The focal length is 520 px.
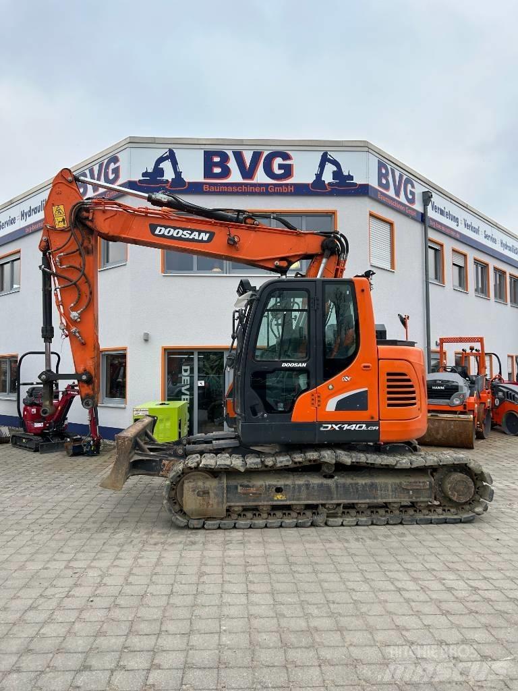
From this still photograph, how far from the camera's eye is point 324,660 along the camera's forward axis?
3205 mm

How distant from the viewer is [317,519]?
19.0 ft

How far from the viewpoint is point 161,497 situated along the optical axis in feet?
24.0

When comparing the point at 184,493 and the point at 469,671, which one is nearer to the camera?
the point at 469,671

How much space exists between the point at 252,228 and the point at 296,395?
2.46 m

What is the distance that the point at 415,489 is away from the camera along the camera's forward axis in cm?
588

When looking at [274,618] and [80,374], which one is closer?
[274,618]

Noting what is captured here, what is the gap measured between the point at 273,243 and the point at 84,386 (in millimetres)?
3187

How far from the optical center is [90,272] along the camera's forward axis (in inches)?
279

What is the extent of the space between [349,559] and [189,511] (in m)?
1.85

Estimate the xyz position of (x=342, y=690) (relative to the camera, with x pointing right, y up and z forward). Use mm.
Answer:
(470, -1946, 2908)

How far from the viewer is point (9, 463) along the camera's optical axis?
10.1 meters

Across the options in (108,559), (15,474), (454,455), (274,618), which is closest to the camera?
(274,618)

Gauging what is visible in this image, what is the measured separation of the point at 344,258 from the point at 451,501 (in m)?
3.32

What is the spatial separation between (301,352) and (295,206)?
7.41 metres

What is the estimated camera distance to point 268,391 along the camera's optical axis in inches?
233

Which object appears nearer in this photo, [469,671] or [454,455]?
[469,671]

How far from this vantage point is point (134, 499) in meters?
7.25

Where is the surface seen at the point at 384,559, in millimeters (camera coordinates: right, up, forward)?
(1187, -2025, 4891)

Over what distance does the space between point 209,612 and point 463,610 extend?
6.19ft

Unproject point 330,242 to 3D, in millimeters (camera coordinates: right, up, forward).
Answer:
(960, 1374, 6891)

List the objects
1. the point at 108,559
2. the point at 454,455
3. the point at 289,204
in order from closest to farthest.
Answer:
the point at 108,559 < the point at 454,455 < the point at 289,204

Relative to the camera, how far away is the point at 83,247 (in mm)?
7016
